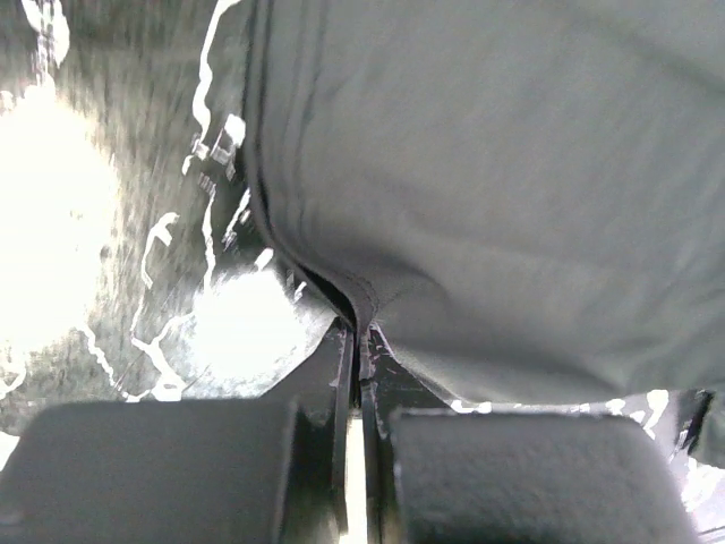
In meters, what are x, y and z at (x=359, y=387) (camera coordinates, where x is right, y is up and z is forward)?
(-0.001, -0.024, 0.095)

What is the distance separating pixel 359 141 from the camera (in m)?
0.173

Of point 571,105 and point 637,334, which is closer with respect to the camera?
point 571,105

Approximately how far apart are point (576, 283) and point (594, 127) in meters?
0.081

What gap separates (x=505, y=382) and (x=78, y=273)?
0.690 ft

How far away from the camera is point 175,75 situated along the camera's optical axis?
0.142 meters

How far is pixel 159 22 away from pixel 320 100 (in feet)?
0.184

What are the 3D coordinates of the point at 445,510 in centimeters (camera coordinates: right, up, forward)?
(0.6, -1.6, 3.0)

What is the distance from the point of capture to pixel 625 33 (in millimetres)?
198

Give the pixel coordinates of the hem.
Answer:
[364,297]

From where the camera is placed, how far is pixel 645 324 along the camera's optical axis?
0.269 m

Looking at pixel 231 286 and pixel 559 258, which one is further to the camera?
pixel 559 258

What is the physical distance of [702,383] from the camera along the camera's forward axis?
316 millimetres

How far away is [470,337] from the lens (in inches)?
8.91

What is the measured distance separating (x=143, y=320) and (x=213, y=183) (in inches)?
2.31

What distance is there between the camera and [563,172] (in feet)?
0.695

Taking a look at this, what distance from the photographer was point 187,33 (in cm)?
13.9
